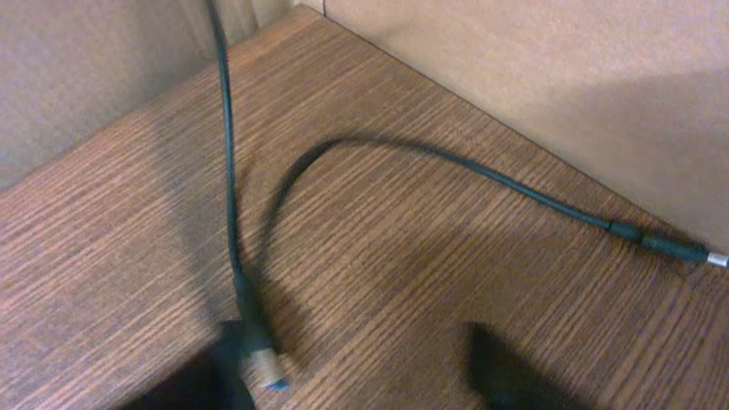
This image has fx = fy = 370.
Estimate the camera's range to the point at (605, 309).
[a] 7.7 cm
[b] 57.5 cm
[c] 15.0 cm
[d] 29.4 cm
[c]
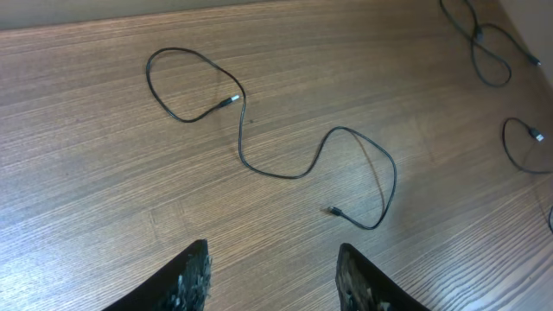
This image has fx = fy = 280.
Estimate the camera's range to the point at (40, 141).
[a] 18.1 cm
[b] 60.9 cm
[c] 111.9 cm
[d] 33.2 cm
[d]
